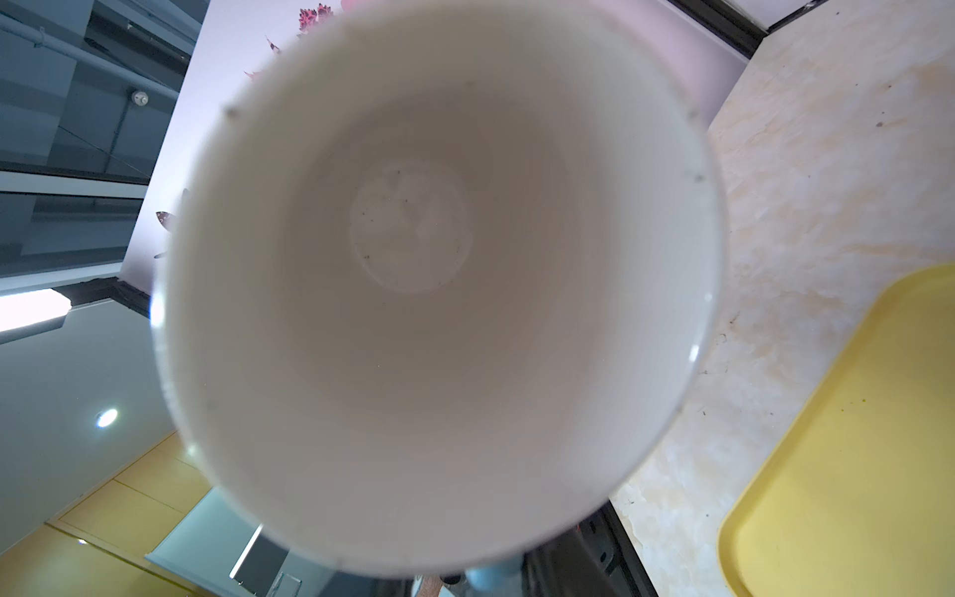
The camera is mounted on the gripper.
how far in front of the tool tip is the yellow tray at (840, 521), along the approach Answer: 7.8 centimeters.
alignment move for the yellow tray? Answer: Right by 25.5 centimeters, then down by 14.8 centimeters.
